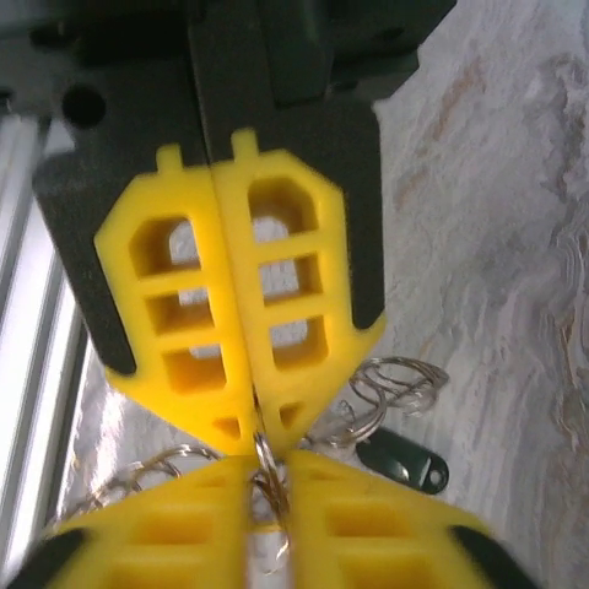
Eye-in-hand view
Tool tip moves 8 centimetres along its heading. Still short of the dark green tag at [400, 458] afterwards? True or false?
True
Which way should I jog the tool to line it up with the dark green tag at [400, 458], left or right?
Right
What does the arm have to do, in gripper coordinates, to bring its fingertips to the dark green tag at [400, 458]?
6.6 centimetres right / 10.1 centimetres down / 10.8 centimetres forward
